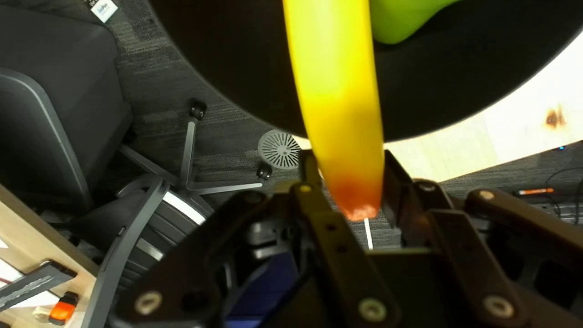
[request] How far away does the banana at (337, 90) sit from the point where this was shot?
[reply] About 138 millimeters.
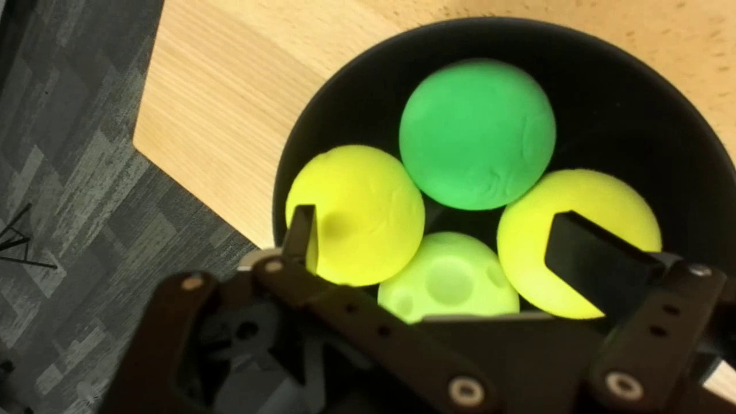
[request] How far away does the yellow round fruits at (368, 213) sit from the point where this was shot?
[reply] About 165 millimeters.
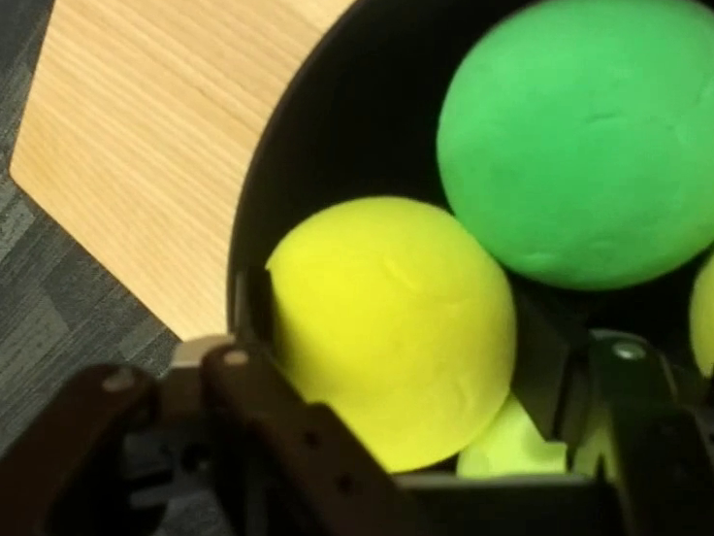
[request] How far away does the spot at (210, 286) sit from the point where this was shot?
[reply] About 247 millimeters.
